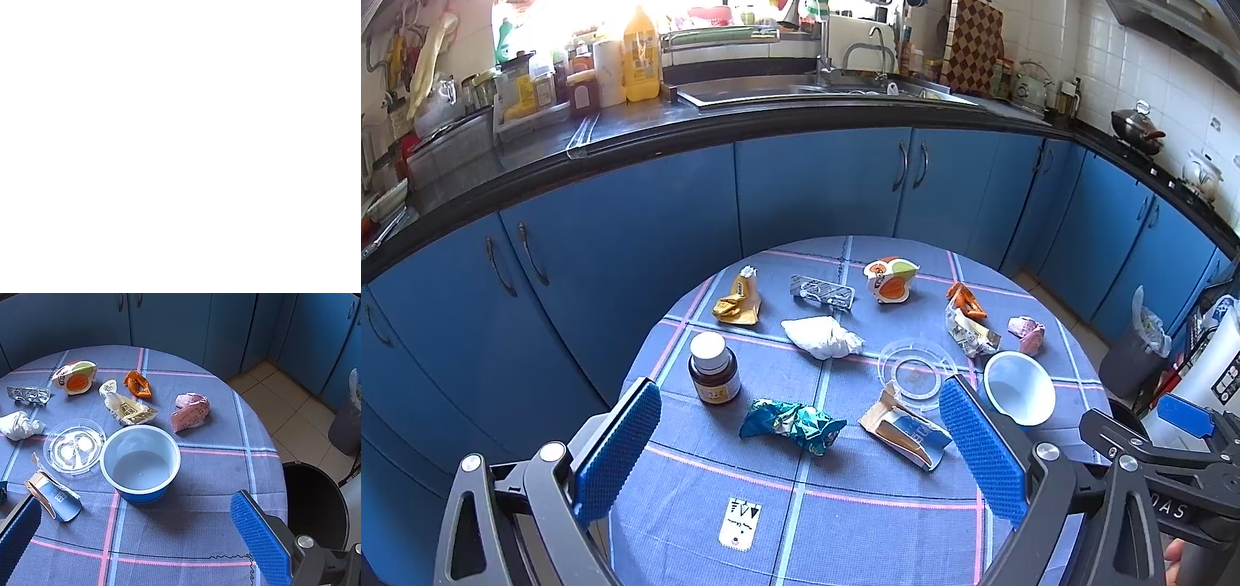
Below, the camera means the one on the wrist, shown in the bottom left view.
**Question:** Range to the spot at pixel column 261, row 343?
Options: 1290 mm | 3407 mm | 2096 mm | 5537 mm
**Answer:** 1290 mm

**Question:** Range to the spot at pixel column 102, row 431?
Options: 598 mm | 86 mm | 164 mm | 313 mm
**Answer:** 313 mm

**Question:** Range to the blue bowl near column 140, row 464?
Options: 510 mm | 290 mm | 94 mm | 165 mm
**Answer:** 290 mm

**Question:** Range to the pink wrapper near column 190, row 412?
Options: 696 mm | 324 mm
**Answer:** 324 mm

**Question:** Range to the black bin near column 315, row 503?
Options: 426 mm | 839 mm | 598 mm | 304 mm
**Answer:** 426 mm

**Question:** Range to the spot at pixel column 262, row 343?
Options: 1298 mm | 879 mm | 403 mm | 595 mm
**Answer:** 1298 mm

